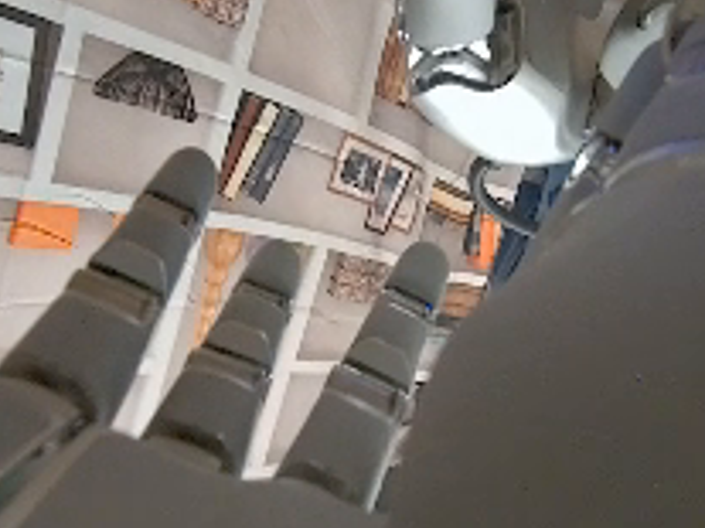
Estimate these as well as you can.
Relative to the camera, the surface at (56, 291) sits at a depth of 708mm.
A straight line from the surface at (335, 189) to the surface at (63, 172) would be 367mm long.
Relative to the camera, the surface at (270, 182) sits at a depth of 870mm.
